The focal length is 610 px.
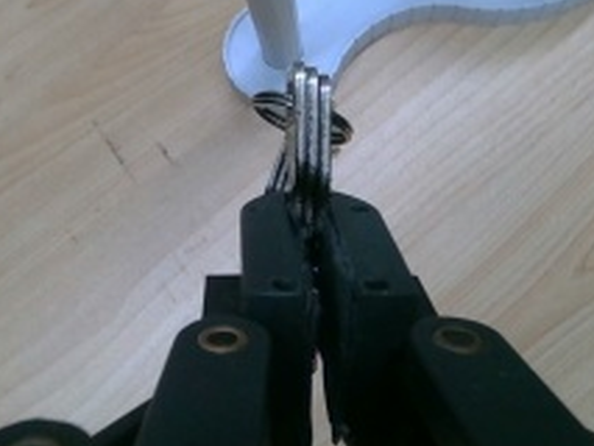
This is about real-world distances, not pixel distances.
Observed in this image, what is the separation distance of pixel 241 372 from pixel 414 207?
229 mm

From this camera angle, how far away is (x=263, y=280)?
84 millimetres

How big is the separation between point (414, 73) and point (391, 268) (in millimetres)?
230

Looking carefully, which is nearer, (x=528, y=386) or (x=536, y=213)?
(x=528, y=386)

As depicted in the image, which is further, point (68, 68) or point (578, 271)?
point (68, 68)

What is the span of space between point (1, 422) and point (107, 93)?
0.171m

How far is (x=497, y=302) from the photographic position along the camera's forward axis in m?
0.279

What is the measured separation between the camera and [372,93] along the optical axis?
11.70 inches

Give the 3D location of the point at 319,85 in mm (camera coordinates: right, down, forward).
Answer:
(4, -24, 107)

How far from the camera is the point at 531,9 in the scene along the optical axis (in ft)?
0.951

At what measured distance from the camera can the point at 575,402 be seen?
272 mm

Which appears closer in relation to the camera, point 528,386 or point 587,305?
point 528,386

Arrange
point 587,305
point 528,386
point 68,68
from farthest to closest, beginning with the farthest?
point 68,68
point 587,305
point 528,386

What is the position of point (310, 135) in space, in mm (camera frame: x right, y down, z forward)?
(2, -16, 108)

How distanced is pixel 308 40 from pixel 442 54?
0.215ft

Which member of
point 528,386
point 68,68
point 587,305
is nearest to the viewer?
point 528,386

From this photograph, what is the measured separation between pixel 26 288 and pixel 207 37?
15.7cm

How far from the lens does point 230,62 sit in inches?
11.39

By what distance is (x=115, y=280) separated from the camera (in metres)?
0.288

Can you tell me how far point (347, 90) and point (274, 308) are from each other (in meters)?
0.232

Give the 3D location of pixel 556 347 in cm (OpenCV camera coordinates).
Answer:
(11.2, 5.4, 27.6)

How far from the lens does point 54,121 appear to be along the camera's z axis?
302 mm

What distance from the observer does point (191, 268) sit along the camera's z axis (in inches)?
11.30
